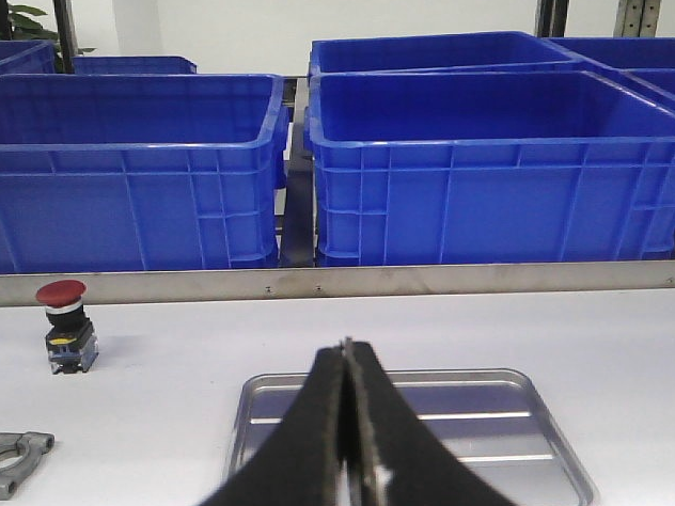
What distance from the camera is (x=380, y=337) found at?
0.513m

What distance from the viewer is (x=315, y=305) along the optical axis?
1.884 ft

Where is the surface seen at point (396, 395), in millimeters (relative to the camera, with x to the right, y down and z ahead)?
(10, 25, 91)

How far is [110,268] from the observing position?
586mm

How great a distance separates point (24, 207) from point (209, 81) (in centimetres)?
32.5

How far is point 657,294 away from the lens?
578 millimetres

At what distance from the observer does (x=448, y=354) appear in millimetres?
483

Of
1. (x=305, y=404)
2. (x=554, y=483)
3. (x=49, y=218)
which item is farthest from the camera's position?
(x=49, y=218)

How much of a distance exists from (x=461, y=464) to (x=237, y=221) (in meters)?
0.506

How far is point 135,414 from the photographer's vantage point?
42.3 centimetres

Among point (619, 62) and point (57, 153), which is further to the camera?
point (619, 62)

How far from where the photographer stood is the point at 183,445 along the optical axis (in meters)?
0.390

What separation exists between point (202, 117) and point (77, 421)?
0.497m

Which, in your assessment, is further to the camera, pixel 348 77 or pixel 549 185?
pixel 348 77

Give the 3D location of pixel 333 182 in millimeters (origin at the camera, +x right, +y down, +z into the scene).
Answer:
(-4, -74, 539)

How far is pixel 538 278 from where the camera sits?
23.17 inches

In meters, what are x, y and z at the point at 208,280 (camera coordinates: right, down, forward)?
(-0.143, 0.030, 0.583)

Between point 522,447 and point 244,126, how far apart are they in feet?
1.960

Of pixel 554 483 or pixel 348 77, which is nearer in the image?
pixel 554 483

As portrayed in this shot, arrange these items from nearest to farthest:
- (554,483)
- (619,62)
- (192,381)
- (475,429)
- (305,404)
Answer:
1. (305,404)
2. (554,483)
3. (475,429)
4. (192,381)
5. (619,62)

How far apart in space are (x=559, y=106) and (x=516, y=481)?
23.92 inches

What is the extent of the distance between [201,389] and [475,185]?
1.090 feet

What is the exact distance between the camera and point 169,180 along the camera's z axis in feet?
1.746
